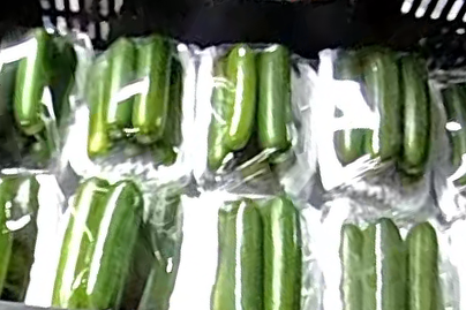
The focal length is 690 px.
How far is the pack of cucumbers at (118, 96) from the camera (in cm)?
65.2
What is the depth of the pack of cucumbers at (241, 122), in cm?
63.8
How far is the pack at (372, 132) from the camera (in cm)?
63.4
